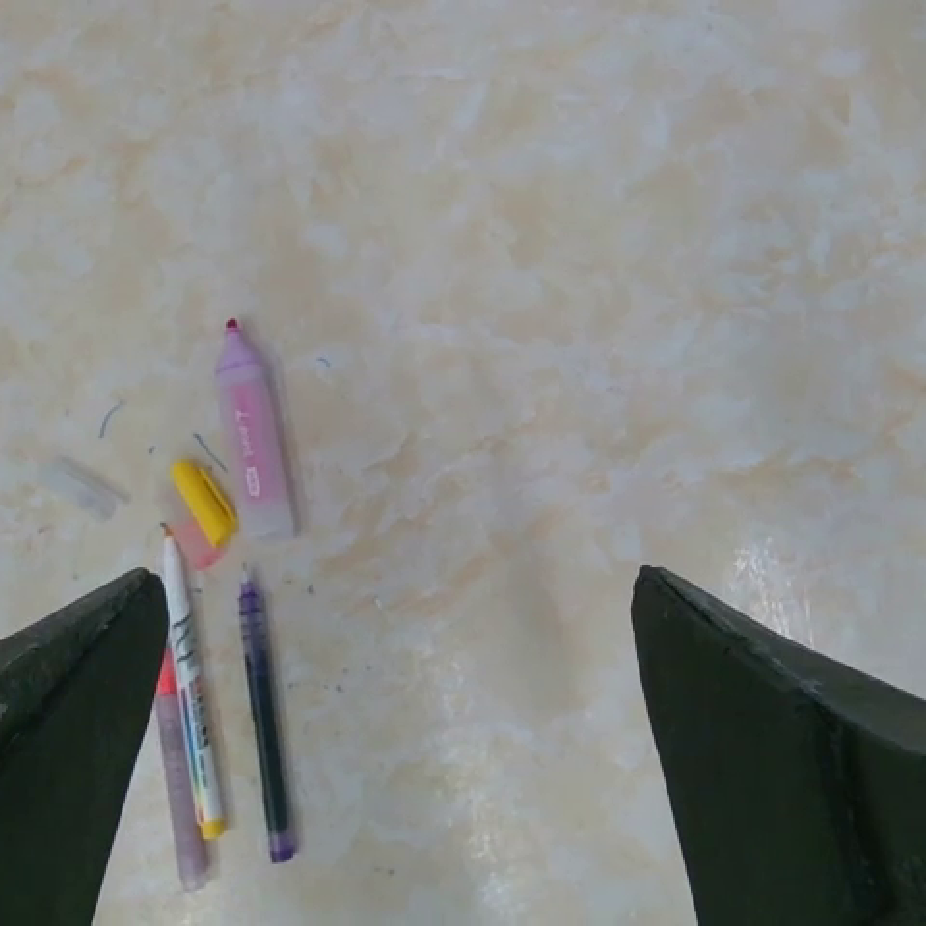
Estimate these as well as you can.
Q1. Does a band rising from the image's bottom edge touch the lilac pen at 253,622 before it touches the white pen at 207,770?
A1. No.

Q2. Moving sideways, through which edge could the lilac pen at 253,622 leave the frame after the shorter trip: right or left?
A2. Left.

Q3. If a gradient fades the image to black at its bottom edge, which of the pink pen at 242,371 or the lilac pen at 253,622 would be dimmed more?
A3. The lilac pen.

Q4. Which direction of camera yaw, left or right, would bring the pink pen at 242,371 closer to the middle of the image?
A4. Left.

